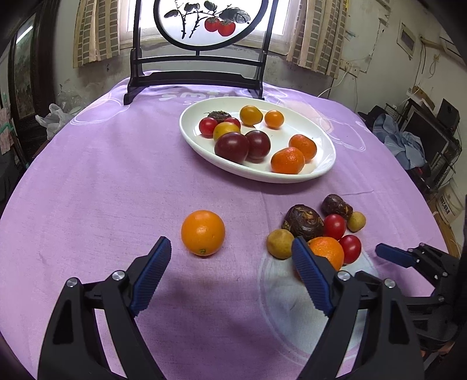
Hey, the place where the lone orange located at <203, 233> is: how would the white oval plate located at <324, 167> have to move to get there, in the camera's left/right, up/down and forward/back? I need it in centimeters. Left 14.7 cm, down 6.6 cm and back 8.3 cm.
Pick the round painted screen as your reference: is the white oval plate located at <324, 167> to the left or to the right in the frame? Right.
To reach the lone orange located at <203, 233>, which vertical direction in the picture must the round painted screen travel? Down.
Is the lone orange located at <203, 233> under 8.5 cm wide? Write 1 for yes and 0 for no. 1
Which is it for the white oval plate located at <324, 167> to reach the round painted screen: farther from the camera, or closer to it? Farther.
